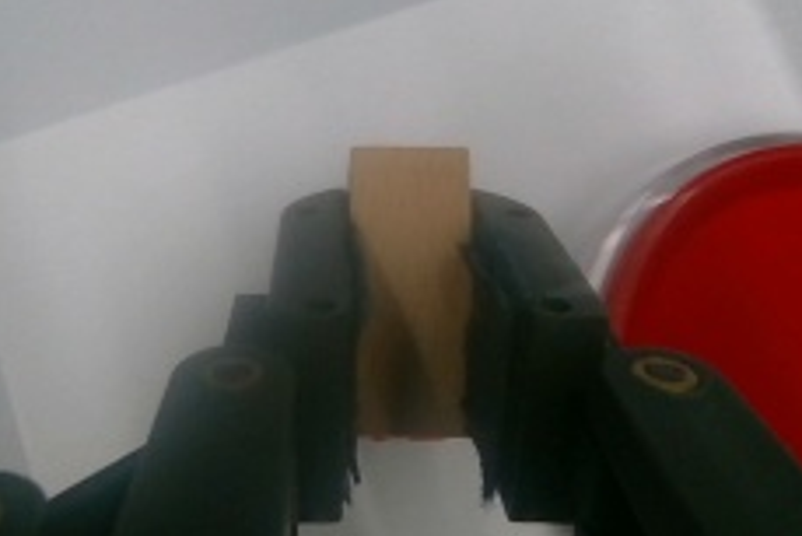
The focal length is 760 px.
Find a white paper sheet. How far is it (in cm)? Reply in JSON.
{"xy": [127, 236], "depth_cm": 12.5}
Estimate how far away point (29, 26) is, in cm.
13.4
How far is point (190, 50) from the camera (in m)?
0.134
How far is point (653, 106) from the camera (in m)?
0.135
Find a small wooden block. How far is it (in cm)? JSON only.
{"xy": [408, 275], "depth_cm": 9.4}
